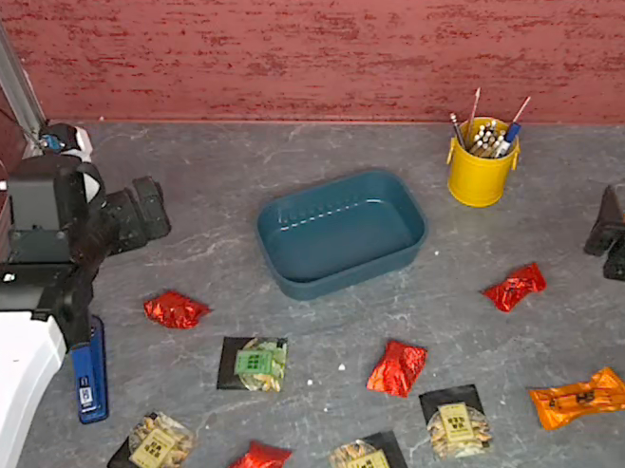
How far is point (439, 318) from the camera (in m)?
0.992
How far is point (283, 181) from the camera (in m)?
1.162
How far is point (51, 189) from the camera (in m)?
0.583
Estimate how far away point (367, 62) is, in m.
1.162
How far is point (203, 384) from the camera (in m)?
0.930
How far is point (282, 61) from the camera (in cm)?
116.6
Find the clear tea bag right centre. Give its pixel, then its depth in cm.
(457, 425), 88.9 cm
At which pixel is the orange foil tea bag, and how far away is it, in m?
(553, 406), 0.883 m
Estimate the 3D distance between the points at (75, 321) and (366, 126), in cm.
74.7
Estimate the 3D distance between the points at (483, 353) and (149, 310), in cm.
47.1
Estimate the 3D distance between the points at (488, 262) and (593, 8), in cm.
43.3
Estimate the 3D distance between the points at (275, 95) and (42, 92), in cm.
41.2
